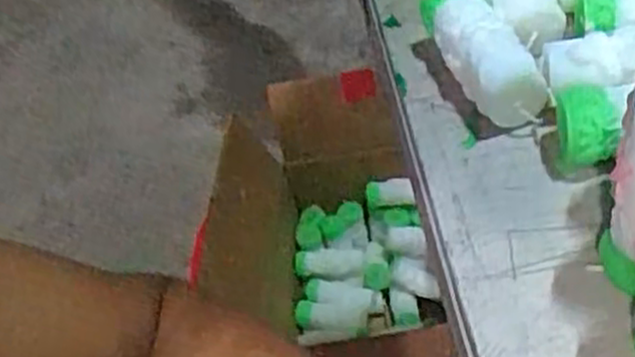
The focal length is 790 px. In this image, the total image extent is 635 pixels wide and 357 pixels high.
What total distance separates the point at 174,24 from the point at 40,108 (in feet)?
1.750

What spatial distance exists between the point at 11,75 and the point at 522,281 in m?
1.986

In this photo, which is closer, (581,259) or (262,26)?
(581,259)

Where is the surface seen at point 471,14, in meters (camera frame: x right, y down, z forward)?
(0.091, -0.097, 0.462)

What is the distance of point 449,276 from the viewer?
39.1 centimetres

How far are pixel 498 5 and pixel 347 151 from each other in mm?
892

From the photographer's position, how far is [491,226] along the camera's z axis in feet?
1.327

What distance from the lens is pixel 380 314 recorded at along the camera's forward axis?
4.206ft

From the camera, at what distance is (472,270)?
0.388 meters

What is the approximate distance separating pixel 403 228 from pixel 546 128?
2.836 feet

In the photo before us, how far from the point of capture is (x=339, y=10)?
2.165 meters

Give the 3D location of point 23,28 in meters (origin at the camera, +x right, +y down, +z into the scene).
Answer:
(-0.780, -0.400, 2.270)

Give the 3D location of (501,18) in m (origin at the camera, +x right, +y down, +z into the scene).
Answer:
(0.108, -0.094, 0.457)

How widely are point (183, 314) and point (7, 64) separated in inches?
75.65

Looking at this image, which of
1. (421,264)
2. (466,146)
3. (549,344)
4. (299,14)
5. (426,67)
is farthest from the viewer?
(299,14)

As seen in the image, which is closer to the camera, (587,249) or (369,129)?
(587,249)

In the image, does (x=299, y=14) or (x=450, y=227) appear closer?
(x=450, y=227)

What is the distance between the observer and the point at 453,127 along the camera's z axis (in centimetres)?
46.6

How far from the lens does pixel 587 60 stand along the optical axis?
421mm

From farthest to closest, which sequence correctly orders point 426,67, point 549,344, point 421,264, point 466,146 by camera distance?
1. point 421,264
2. point 426,67
3. point 466,146
4. point 549,344

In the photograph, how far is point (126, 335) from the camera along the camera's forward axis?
0.390 m

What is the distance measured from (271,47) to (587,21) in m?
1.891

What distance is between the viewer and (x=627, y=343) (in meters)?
0.335
